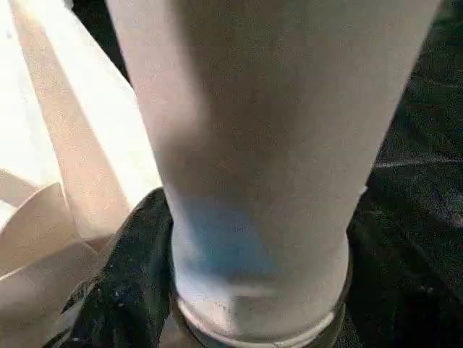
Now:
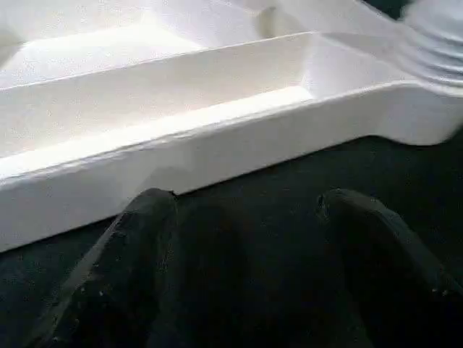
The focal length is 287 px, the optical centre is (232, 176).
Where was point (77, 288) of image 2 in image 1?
on the gripper
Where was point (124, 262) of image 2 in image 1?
on the gripper
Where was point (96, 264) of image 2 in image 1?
on the gripper
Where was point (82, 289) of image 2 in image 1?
on the gripper
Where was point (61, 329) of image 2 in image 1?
on the gripper
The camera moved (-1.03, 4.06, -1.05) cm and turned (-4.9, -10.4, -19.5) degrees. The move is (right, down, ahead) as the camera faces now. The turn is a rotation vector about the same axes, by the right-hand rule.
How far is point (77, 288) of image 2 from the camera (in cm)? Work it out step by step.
Match in image 1: it moves with the camera, so can't triangulate
Depth by eye ≈ 5.5 cm
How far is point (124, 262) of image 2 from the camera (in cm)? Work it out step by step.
Match in image 1: it moves with the camera, so can't triangulate
Depth by eye ≈ 6.3 cm
